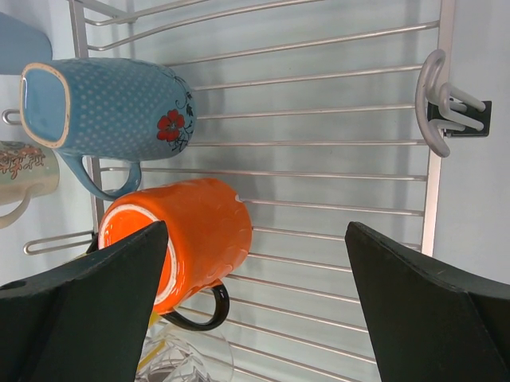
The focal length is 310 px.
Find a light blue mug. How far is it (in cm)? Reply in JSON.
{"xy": [123, 109], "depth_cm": 20.5}
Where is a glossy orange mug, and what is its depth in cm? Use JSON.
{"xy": [204, 214], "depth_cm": 21.8}
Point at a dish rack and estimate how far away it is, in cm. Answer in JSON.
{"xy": [333, 153], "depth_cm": 26.6}
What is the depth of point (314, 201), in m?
0.280
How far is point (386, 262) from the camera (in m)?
0.104
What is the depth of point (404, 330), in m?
0.092
